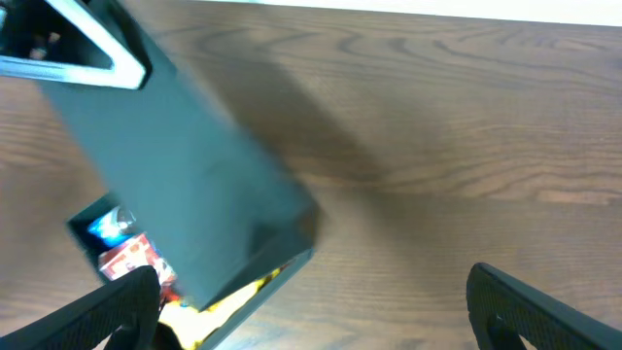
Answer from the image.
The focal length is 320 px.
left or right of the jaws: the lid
Left.

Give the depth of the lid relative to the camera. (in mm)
159 millimeters.

